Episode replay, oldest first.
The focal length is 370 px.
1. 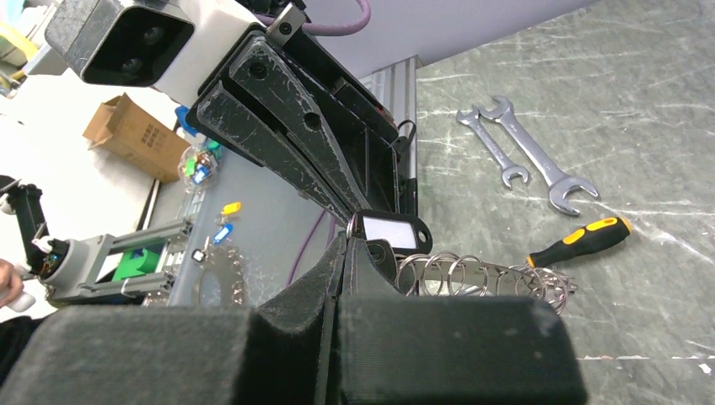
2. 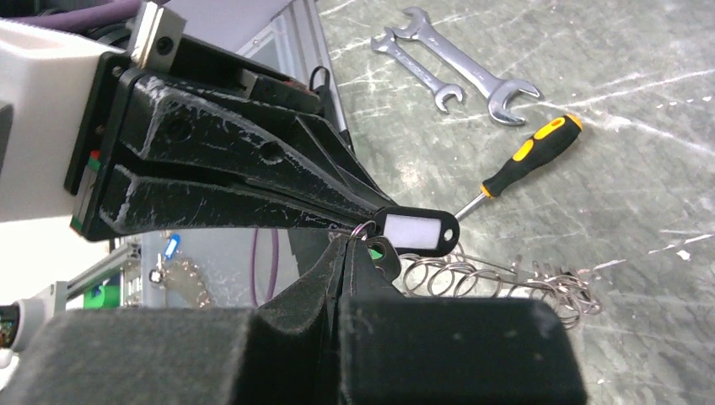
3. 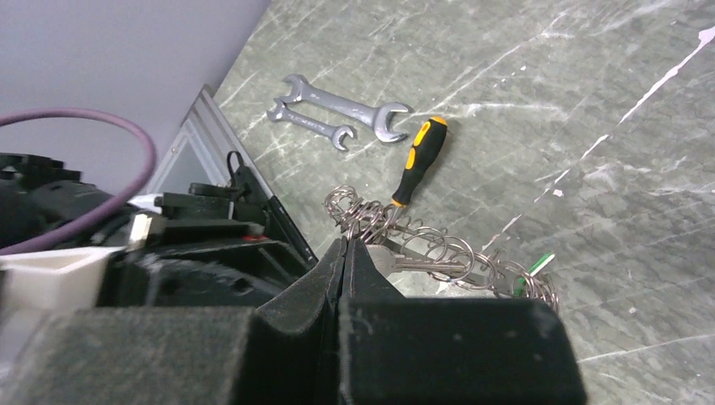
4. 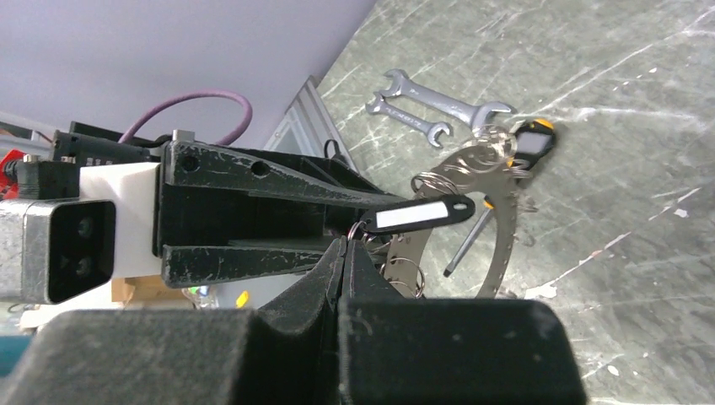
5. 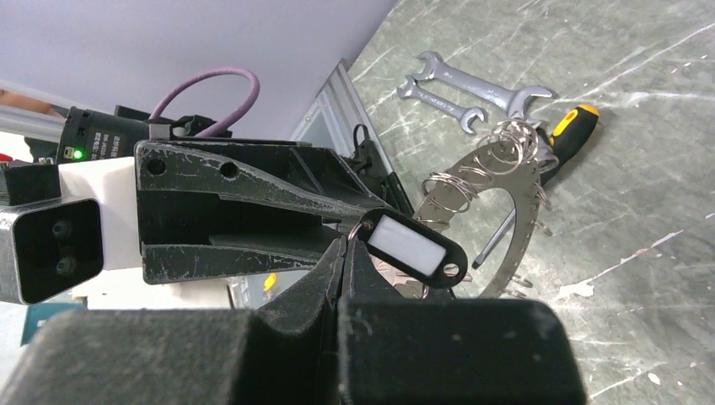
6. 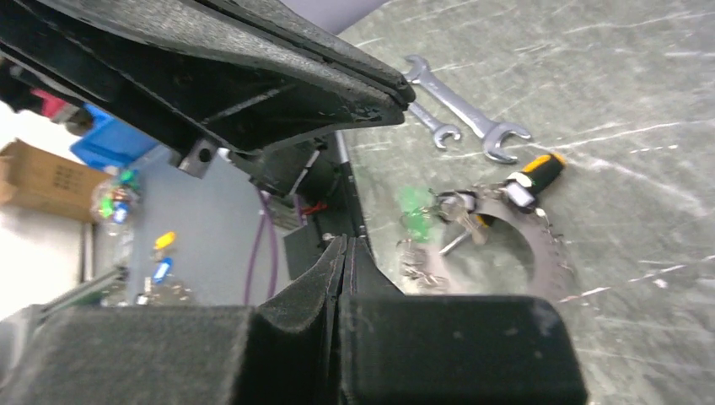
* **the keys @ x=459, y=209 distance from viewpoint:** 39.0cm
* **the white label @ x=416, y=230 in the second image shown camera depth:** 16.9cm
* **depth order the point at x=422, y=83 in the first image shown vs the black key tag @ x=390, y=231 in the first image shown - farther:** The point at x=422, y=83 in the first image shown
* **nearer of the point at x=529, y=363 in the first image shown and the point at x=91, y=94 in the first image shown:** The point at x=529, y=363 in the first image shown
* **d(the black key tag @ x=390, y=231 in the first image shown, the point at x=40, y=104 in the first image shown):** 287.3cm
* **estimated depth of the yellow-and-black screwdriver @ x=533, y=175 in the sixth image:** 35.7cm
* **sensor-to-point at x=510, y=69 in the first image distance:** 56.8cm
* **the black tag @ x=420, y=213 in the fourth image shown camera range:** 17.9cm
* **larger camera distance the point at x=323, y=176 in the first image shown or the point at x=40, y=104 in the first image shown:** The point at x=40, y=104 in the first image shown
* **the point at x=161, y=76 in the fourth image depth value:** 59.1cm
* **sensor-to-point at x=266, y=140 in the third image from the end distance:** 77.6cm
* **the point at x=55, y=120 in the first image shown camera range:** 222.3cm
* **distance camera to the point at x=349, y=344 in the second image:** 3.2cm
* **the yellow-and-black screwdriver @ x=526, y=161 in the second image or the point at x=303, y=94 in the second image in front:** The point at x=303, y=94 in the second image
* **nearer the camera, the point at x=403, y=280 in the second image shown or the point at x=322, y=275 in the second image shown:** The point at x=322, y=275 in the second image shown
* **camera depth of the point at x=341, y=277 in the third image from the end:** 10.0cm
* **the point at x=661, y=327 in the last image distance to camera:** 30.0cm
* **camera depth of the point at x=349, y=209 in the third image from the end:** 21.7cm
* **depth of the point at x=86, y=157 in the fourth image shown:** 21.9cm
